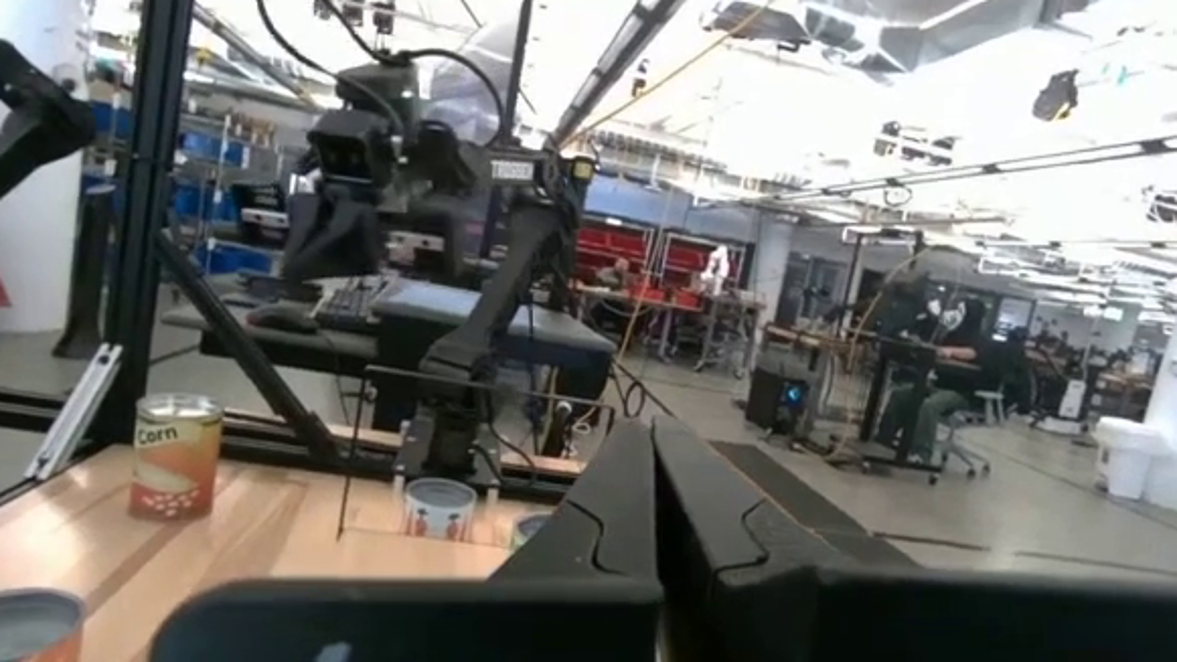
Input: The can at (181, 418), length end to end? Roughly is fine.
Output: ~11 cm
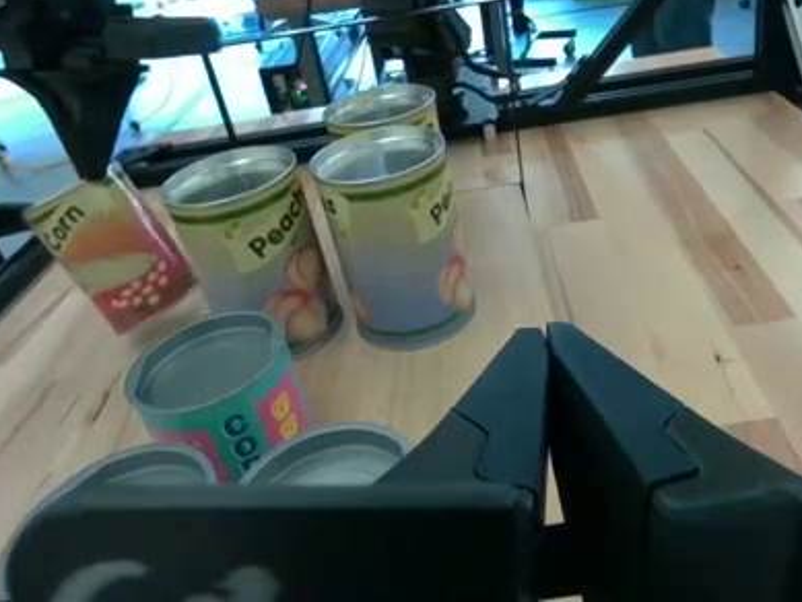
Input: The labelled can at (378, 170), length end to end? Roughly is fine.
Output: ~11 cm
